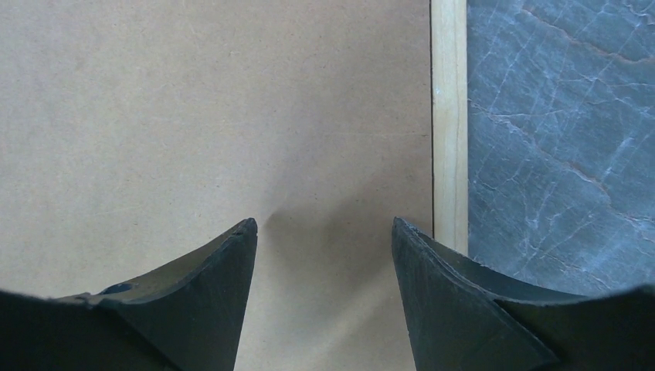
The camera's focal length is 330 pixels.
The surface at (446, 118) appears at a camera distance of 0.160 metres.
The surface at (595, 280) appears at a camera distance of 0.162 metres.
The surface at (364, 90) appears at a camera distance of 0.161 metres.
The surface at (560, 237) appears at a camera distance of 0.162 metres.
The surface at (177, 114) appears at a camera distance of 0.172 metres.
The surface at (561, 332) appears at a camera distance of 0.047 metres.
